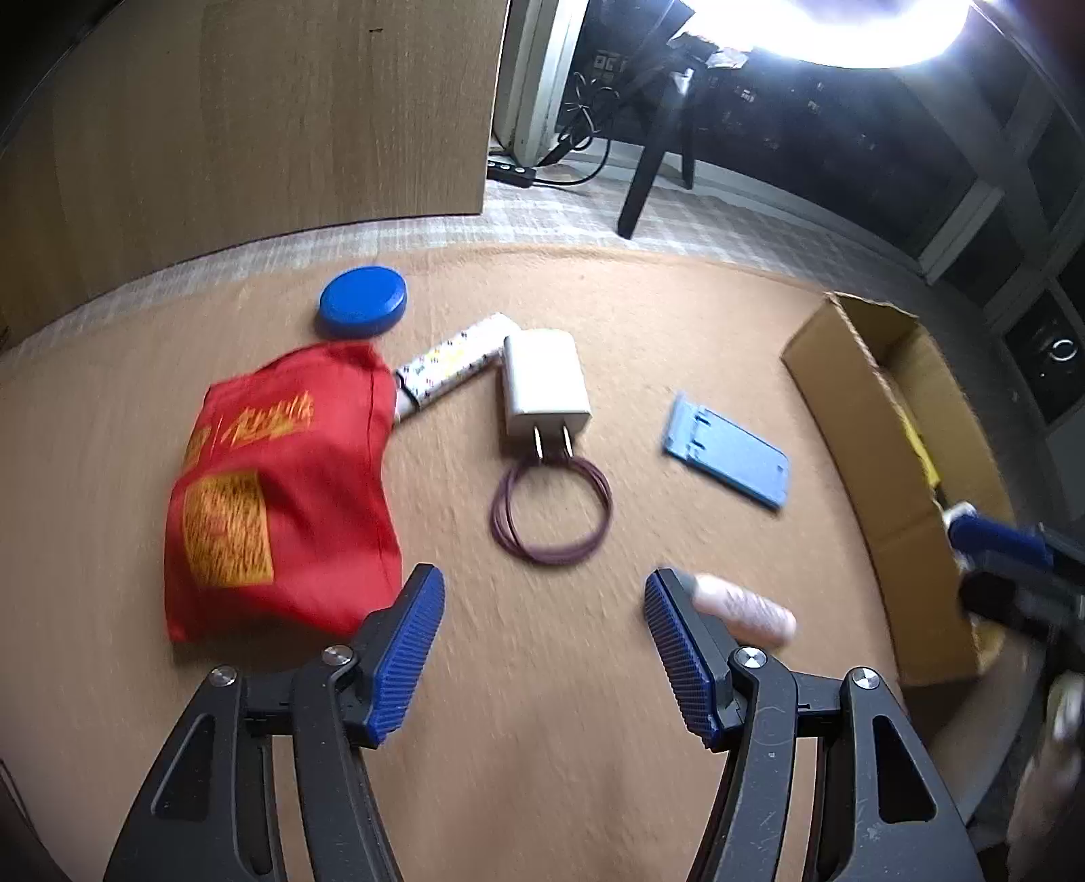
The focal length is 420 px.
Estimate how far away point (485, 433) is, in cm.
18.8
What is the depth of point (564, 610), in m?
0.158
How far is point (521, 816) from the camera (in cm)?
11.6
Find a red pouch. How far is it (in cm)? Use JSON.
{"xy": [277, 522], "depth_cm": 11.2}
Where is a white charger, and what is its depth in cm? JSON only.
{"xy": [548, 406], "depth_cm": 17.3}
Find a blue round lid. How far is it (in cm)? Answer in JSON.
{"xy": [363, 301], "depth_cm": 19.7}
